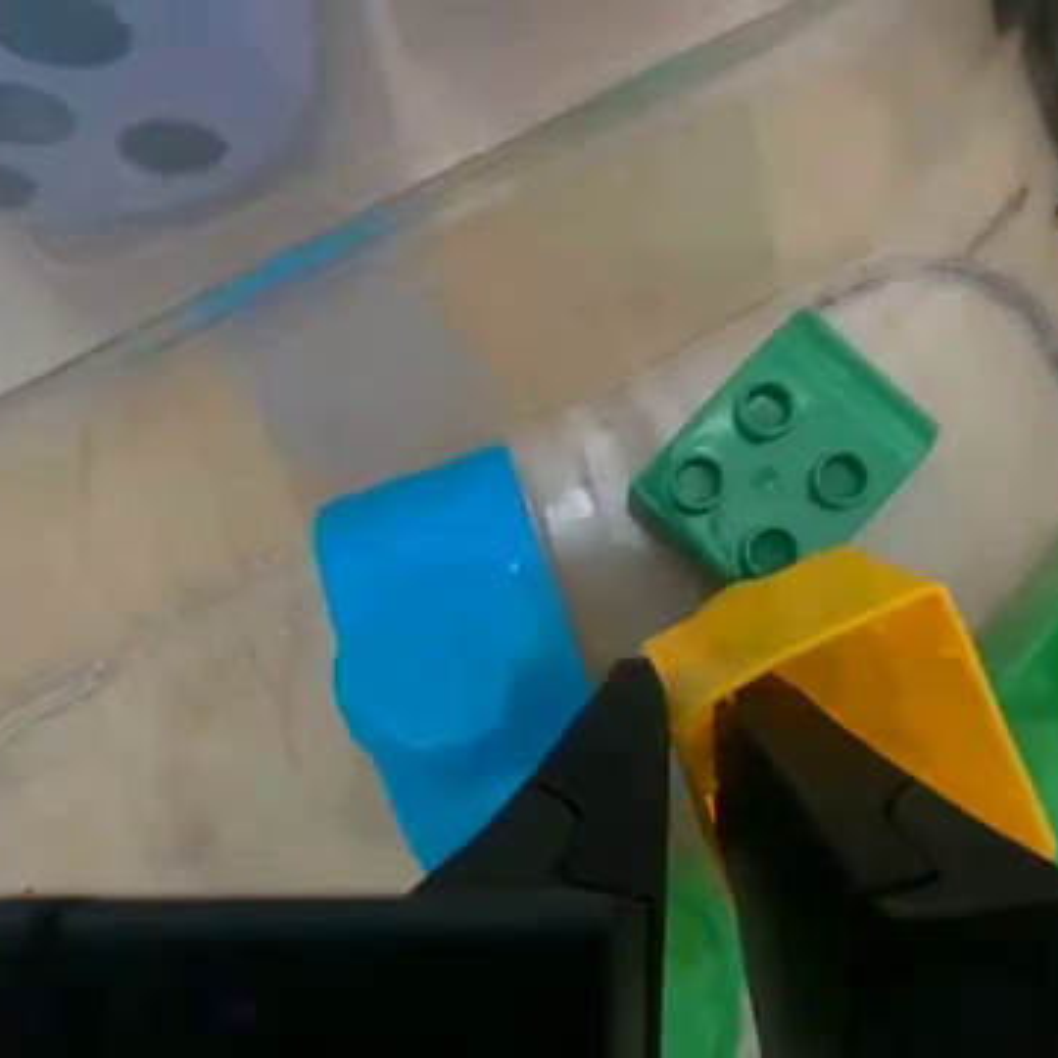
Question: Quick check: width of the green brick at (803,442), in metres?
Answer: It measures about 0.043 metres.

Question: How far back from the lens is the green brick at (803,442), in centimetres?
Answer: It's about 15.8 centimetres away.

